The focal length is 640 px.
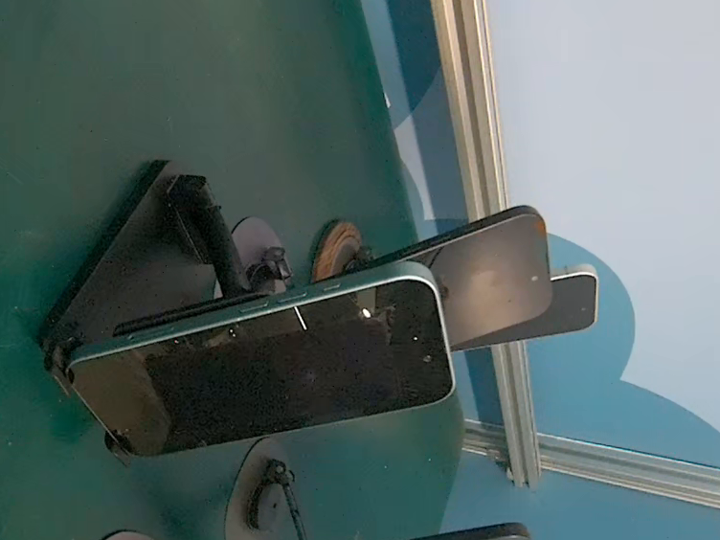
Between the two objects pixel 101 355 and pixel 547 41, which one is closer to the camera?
pixel 101 355

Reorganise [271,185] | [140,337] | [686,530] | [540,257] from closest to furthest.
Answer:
[140,337] → [540,257] → [271,185] → [686,530]

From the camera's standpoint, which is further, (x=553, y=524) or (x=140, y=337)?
(x=553, y=524)

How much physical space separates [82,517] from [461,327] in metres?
0.214

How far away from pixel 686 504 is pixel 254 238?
2.437ft

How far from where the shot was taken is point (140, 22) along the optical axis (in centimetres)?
29.4

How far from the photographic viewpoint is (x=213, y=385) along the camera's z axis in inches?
9.97

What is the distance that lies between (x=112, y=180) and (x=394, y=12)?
1.064ft

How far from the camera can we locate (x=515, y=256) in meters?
0.351

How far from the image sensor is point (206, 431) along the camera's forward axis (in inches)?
10.70

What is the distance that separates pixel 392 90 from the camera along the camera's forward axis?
0.592m

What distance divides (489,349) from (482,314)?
1.567 feet

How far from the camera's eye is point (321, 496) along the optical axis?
0.540 metres

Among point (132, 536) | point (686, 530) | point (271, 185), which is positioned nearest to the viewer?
point (132, 536)

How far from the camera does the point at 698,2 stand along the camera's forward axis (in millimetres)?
507

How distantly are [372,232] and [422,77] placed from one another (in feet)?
0.416

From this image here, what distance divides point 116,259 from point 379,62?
1.166 ft

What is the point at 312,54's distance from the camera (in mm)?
463

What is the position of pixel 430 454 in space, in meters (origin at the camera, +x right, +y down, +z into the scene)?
(0.076, 0.215, 0.842)

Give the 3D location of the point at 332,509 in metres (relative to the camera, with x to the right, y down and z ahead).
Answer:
(-0.028, 0.194, 0.564)

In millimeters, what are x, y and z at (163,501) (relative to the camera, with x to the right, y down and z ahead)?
(-108, 120, 336)

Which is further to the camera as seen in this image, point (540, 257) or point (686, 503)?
point (686, 503)

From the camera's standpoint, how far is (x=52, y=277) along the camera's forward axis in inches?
9.91
